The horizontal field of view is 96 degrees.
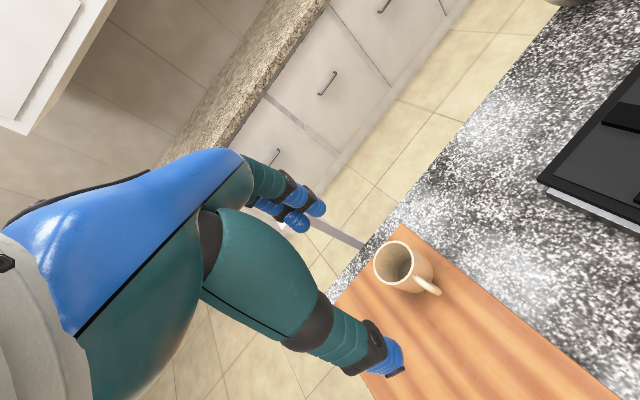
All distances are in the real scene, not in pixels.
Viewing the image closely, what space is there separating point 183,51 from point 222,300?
244.7 cm

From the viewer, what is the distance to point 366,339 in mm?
114

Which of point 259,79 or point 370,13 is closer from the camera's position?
point 259,79

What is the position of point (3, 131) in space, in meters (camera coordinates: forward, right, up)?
(1.826, -1.994, 0.432)

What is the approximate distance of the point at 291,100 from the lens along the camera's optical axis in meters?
1.764

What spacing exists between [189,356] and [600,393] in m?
2.890

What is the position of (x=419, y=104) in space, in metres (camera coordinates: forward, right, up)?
(1.973, 0.677, 0.650)

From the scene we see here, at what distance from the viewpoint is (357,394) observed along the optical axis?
58.07 inches

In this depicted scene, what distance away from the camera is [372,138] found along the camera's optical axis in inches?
84.19

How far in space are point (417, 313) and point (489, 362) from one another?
0.125 metres

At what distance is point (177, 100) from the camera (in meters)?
2.194

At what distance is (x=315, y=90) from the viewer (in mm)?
1805

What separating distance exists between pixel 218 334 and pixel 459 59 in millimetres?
2738

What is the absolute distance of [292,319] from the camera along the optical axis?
0.300 ft

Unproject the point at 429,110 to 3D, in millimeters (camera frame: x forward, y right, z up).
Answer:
(1897, 716, 586)

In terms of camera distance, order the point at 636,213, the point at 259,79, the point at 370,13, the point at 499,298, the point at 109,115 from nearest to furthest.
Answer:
the point at 636,213
the point at 499,298
the point at 259,79
the point at 370,13
the point at 109,115

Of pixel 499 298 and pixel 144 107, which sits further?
pixel 144 107

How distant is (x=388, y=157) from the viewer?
6.448ft

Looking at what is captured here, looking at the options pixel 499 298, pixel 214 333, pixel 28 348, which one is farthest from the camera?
pixel 214 333

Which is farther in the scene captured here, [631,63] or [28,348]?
[631,63]

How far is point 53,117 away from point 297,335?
101.66 inches

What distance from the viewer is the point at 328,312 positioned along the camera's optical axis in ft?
0.335

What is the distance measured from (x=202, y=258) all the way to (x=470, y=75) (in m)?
2.122
